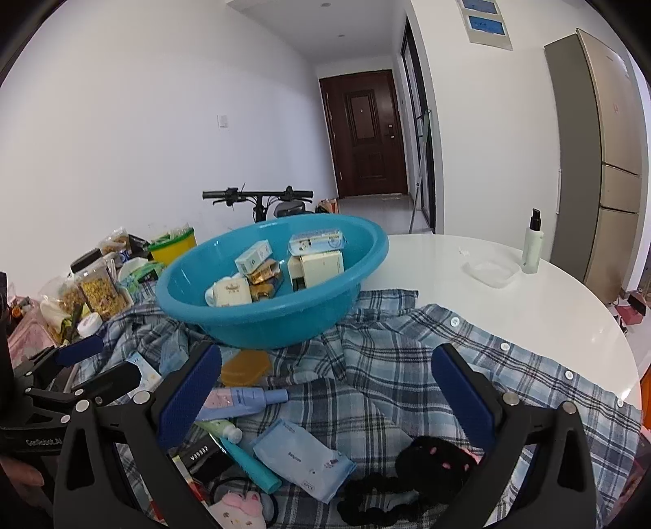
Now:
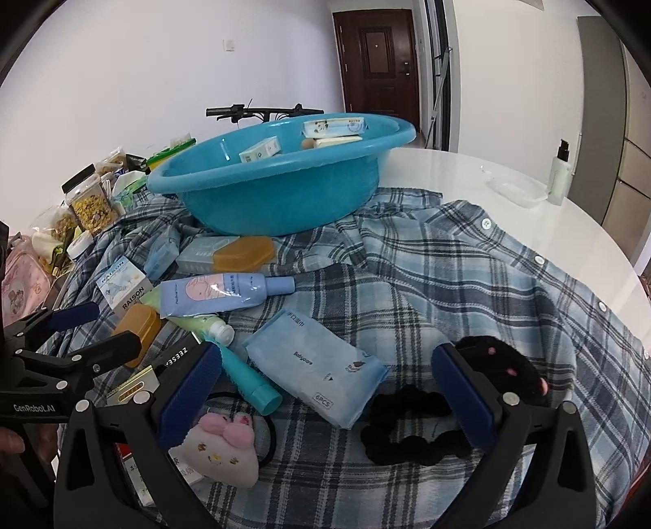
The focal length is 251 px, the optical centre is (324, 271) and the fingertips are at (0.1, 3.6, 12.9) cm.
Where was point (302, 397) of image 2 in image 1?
[295, 482]
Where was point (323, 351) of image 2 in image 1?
[308, 452]
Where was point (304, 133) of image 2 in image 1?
[290, 251]
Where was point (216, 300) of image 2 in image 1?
[226, 409]
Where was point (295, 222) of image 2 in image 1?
[286, 338]
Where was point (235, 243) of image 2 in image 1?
[238, 360]
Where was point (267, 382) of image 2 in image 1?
[270, 472]
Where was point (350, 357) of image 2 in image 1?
[328, 456]
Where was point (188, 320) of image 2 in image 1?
[206, 423]
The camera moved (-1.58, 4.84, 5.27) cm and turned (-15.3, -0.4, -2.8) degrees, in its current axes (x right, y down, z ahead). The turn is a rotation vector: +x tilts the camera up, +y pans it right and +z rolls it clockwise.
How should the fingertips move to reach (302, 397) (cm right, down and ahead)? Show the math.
Same point in image 1: (295, 482)
Lens distortion: too large to triangulate
Estimated depth ≈ 11.5 cm
Right of the camera ≈ -1.1 cm
Down from the camera ≈ 6.4 cm
From the fingertips = (right, down, depth) - fingertips = (-1.1, 6.4, 11.5) - (0.1, 3.6, 12.9) = (-1.2, 2.8, -1.4) cm
Between the fingers? no
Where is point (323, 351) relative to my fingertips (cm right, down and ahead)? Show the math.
Same point in image 1: (308, 452)
Lens distortion: too large to triangulate
Estimated depth ≈ 13.6 cm
Right of the camera ≈ -0.1 cm
Down from the camera ≈ 4.5 cm
From the fingertips = (right, down, depth) - fingertips = (-0.1, 4.5, 13.6) - (0.1, 3.6, 12.9) = (-0.2, 0.9, 0.7) cm
Between the fingers? yes
